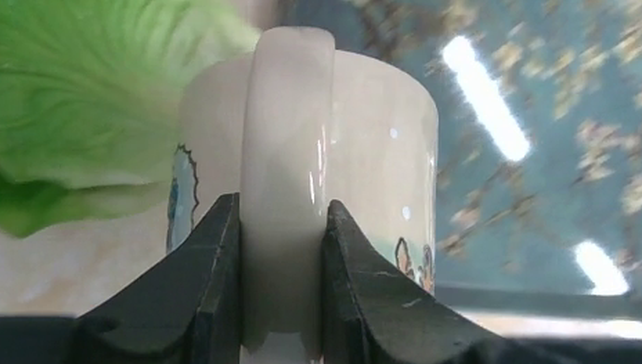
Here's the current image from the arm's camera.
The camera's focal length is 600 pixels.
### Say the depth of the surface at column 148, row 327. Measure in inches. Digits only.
3

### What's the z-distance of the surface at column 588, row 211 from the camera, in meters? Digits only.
0.39

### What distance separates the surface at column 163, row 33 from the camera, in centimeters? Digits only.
23

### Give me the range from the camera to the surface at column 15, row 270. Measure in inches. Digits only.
12

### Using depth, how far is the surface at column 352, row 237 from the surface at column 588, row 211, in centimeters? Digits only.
31

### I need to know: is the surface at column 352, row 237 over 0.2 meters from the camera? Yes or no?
no

